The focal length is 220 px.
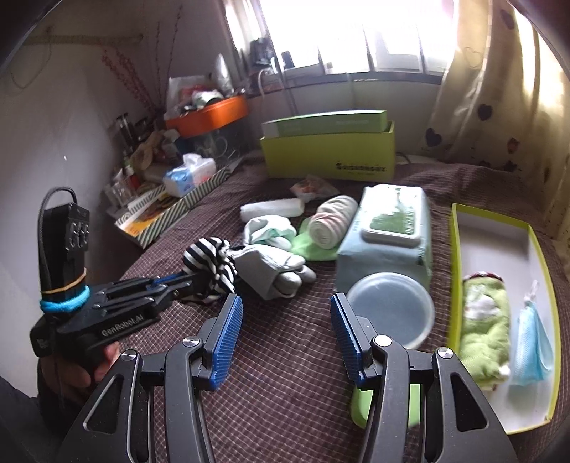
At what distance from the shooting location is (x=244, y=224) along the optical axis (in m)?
0.37

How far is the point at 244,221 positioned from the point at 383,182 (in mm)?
262

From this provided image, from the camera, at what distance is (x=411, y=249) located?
175 millimetres

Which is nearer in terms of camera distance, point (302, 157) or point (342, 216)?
point (342, 216)

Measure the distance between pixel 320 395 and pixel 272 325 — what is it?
91mm

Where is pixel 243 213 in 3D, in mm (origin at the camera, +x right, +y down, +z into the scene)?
(-68, -46, 353)

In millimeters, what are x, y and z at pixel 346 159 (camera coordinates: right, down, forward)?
(114, -153, 375)

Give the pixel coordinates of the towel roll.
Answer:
[484, 338]

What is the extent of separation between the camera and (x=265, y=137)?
42.4 centimetres

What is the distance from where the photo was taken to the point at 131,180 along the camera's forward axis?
636 millimetres

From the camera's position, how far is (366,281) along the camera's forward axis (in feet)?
0.55

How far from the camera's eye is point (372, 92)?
43.8cm

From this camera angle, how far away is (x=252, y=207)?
0.35m

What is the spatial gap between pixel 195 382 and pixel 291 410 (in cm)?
13.4

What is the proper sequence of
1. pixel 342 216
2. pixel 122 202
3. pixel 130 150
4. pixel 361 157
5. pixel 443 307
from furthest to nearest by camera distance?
pixel 130 150
pixel 122 202
pixel 361 157
pixel 342 216
pixel 443 307

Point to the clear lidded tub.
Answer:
(392,307)

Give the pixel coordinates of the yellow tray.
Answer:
(534, 424)

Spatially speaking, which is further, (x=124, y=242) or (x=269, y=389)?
(x=124, y=242)

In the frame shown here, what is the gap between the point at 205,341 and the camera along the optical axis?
3.08 inches

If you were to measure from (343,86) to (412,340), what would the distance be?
23.62 inches
